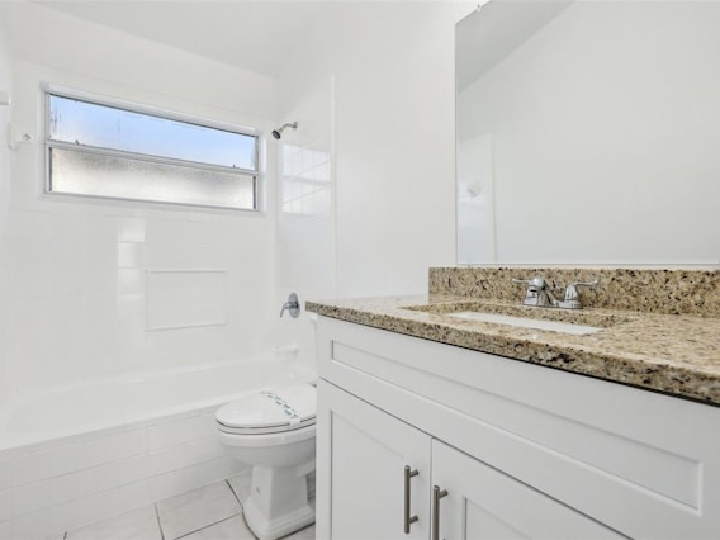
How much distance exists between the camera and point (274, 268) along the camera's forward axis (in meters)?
2.71

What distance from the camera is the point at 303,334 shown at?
7.28 feet

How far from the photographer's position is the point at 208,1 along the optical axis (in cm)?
195

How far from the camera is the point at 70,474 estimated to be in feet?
4.80

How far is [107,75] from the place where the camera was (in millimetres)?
2097

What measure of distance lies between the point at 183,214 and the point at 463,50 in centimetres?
192

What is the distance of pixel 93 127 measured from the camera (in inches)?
85.5

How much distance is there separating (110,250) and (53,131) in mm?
742

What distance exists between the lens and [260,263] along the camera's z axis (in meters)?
2.65

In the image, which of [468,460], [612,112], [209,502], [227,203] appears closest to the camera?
[468,460]

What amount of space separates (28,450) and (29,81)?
186 cm

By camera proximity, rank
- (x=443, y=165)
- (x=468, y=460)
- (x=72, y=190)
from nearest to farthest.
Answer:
(x=468, y=460) < (x=443, y=165) < (x=72, y=190)

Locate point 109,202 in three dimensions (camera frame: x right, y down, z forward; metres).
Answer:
(-1.51, -0.41, 2.15)

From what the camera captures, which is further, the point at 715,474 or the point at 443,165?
the point at 443,165

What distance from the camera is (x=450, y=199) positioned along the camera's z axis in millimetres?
1346

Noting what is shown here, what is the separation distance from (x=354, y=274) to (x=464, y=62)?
3.27 ft

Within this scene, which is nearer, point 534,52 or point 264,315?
point 534,52

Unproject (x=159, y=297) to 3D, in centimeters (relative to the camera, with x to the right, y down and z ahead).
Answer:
(-128, 17, 227)

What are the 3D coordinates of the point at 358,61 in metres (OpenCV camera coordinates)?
(-0.01, -1.02, 1.78)

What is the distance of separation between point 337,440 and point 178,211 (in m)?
1.99

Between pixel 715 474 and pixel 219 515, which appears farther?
pixel 219 515

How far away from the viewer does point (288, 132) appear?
244cm

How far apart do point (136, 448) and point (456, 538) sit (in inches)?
61.4
